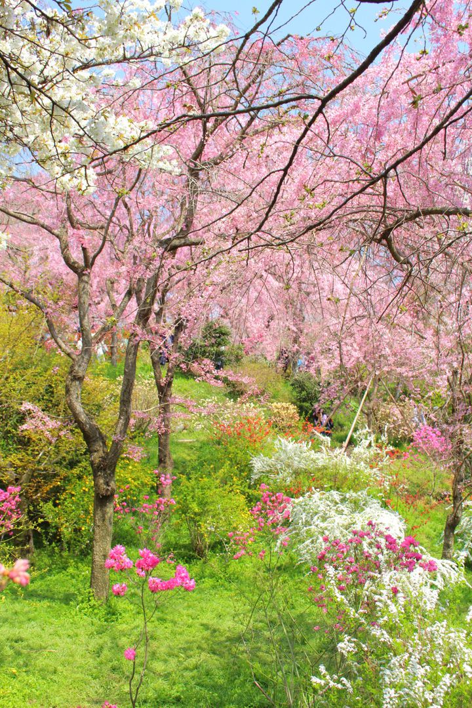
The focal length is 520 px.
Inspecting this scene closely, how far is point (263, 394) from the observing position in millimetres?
14023

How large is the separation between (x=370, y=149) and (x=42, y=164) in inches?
118

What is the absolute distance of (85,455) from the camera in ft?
25.4

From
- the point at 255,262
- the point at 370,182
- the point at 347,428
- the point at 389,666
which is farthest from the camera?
the point at 347,428

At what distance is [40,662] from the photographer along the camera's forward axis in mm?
4461

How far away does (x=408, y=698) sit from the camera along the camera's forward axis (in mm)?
2486

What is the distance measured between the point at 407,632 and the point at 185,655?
108 inches

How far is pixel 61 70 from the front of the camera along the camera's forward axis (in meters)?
3.19

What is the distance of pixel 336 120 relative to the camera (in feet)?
18.6

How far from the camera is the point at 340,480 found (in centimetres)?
853

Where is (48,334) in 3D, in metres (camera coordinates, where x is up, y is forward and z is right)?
(0.39, 10.11, -3.66)

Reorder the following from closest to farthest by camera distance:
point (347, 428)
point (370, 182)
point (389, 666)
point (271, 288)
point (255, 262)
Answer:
point (370, 182), point (389, 666), point (255, 262), point (271, 288), point (347, 428)

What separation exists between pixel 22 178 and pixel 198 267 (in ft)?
7.61

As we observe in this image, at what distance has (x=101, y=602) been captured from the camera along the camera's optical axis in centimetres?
571

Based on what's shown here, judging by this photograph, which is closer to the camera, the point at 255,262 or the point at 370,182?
the point at 370,182

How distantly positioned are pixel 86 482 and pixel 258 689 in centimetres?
411

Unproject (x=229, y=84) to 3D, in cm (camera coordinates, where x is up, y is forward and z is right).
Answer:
(301, 580, -7)

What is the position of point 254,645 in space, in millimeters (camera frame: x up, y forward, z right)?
(-2714, 4836, 168)

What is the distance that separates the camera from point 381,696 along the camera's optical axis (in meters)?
2.64

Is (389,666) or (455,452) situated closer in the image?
(389,666)

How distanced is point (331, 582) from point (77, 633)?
2.92 meters

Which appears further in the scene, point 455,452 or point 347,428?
point 347,428

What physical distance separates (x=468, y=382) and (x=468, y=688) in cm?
314
